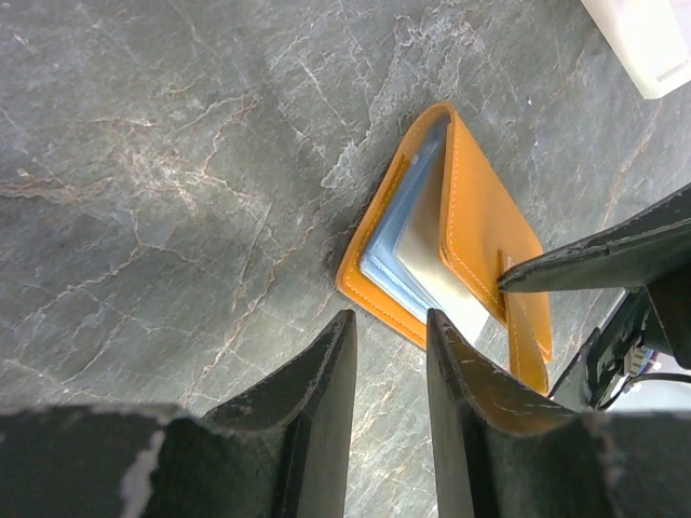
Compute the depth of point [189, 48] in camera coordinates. Measured from the camera, point [189, 48] is 5.0 inches away.
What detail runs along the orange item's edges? A line of stitching
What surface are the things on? They are on a grey, marble-like stone surface.
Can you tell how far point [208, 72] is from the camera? The camera is separated from point [208, 72] by 5.2 inches.
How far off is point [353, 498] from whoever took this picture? The distance from the camera to point [353, 498] is 8.6 inches.
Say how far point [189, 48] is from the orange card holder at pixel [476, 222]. Measured point to point, point [189, 48] and the orange card holder at pixel [476, 222] are 4.1 inches apart.
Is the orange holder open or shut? Open
